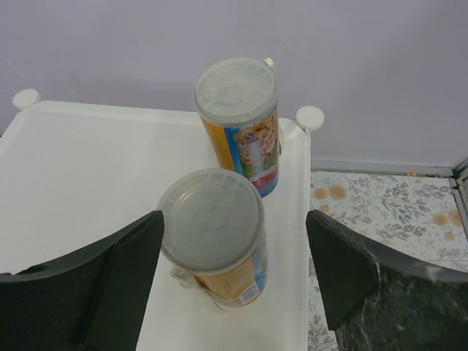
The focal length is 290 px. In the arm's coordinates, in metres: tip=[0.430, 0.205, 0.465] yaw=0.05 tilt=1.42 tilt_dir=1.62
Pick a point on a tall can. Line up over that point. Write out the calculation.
Tall can: at (236, 91)
Going straight down, the gripper lands at: (236, 224)
Gap right in the picture ≈ 0.000 m
Gap up in the picture ≈ 0.104 m
Picture right, in the arm's axes = (cos(yaw), sin(yaw)) = (cos(0.05), sin(0.05)) = (0.999, 0.050)
Picture up, in the arm's axes = (-sin(yaw), cos(yaw)) = (-0.050, 0.999)
Move = gap right × picture right + gap up × picture up = 0.000 × (0.999, 0.050) + 0.104 × (-0.050, 0.999) = (-0.005, 0.104) m
Goal = tip + move = (0.430, 0.205) + (-0.005, 0.104) = (0.425, 0.309) m
Length of the move = √((-0.005)² + 0.104²) = 0.104 m
Already lined up (within 0.02 m)? 0.104 ≥ 0.02, so no
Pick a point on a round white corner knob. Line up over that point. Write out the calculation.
Round white corner knob: at (309, 116)
Going straight down, the gripper lands at: (236, 224)
Gap right in the picture ≈ 0.086 m
Gap up in the picture ≈ 0.194 m
Picture right, in the arm's axes = (cos(yaw), sin(yaw)) = (cos(0.05), sin(0.05)) = (0.999, 0.050)
Picture up, in the arm's axes = (-sin(yaw), cos(yaw)) = (-0.050, 0.999)
Move = gap right × picture right + gap up × picture up = 0.086 × (0.999, 0.050) + 0.194 × (-0.050, 0.999) = (0.076, 0.198) m
Goal = tip + move = (0.430, 0.205) + (0.076, 0.198) = (0.506, 0.403) m
Length of the move = √(0.076² + 0.198²) = 0.212 m
Already lined up (within 0.02 m)? 0.212 ≥ 0.02, so no
